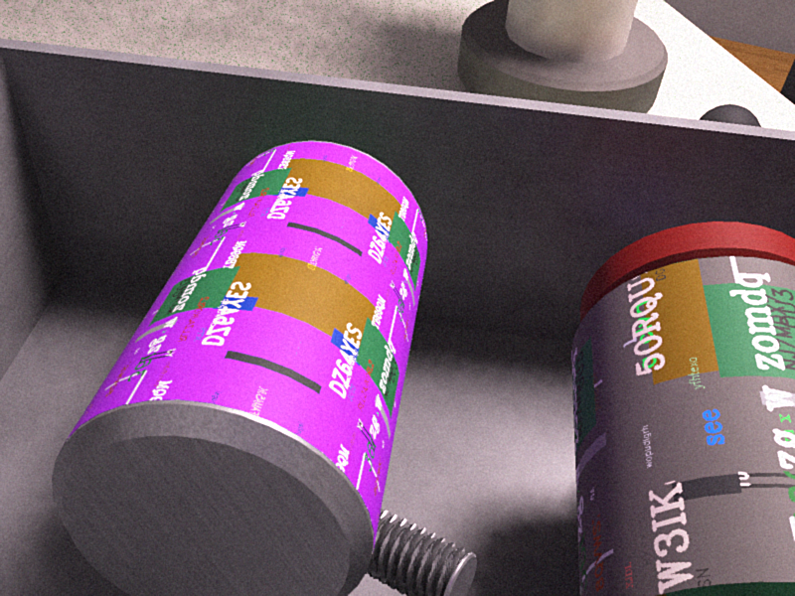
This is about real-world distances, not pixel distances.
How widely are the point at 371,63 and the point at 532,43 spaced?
4.62 inches

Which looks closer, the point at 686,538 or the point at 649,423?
the point at 686,538

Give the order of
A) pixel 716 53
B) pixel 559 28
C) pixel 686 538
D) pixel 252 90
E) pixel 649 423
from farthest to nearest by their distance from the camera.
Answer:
pixel 716 53 > pixel 559 28 > pixel 252 90 > pixel 649 423 > pixel 686 538

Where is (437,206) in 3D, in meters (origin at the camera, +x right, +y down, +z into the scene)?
(0.017, -0.038, 0.333)

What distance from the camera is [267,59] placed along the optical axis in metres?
0.565

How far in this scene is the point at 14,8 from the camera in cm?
59.6

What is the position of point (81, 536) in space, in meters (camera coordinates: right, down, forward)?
(-0.064, 0.049, 0.165)

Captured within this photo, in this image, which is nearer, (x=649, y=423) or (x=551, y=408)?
(x=649, y=423)

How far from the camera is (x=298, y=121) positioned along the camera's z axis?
0.313 metres

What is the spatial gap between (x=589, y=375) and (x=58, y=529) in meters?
0.196

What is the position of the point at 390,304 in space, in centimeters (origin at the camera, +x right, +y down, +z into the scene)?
(-0.2, 0.2, 19.8)

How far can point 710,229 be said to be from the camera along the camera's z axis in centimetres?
23.4

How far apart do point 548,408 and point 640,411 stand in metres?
0.145

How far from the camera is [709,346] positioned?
20.3 cm

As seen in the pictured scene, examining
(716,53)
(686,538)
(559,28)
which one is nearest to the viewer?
(686,538)

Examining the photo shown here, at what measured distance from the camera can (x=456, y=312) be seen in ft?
1.221

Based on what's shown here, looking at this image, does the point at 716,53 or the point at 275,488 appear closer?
the point at 275,488

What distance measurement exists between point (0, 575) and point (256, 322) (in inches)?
7.04

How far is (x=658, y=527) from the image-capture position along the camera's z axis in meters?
0.181

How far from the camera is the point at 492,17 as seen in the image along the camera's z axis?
0.556m

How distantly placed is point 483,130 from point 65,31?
400mm

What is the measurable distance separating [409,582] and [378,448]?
0.077 meters

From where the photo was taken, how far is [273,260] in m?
0.184
